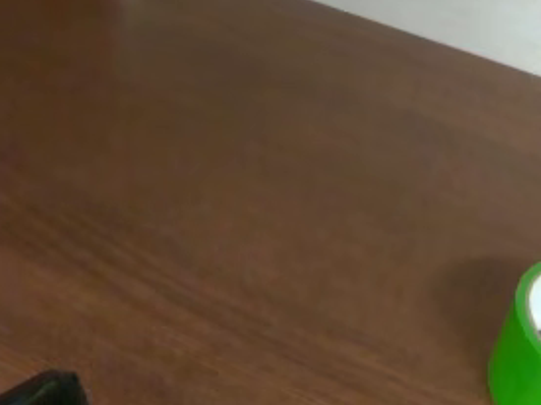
### Say the depth of the spot at (28, 372). (in mm) Roughly is fine.
299

### Could you work out the distance between the spot at (351, 154) and the spot at (540, 175) in mm? Roughly is fine.
141

### camera to the spot at (351, 154) distance pls
(in mm) Roughly is fine.
447

### Could you estimate how far the spot at (142, 109) is from the camera in mm? Roughly is fine.
474

### Quick one: depth of the spot at (540, 175) in mm? Roughly is fine.
443

### Camera distance of the spot at (164, 16) in mm? Roughly is fine.
602

### What's nearer the camera in this picture, the spot at (286, 26) or the spot at (160, 154)?
spot at (160, 154)

### Next, the distance between the spot at (286, 26) and the spot at (164, 16). (in mm) Roughly is fine.
109

